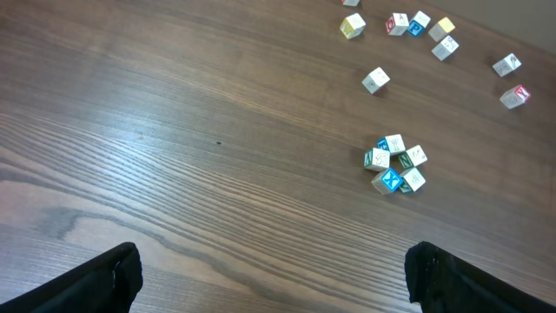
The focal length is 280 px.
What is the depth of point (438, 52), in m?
0.569
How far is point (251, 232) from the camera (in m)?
0.416
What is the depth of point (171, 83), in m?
0.456
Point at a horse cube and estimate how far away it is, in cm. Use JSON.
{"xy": [391, 143], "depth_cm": 46.6}
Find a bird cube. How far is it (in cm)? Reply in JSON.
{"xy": [354, 24], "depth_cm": 52.2}
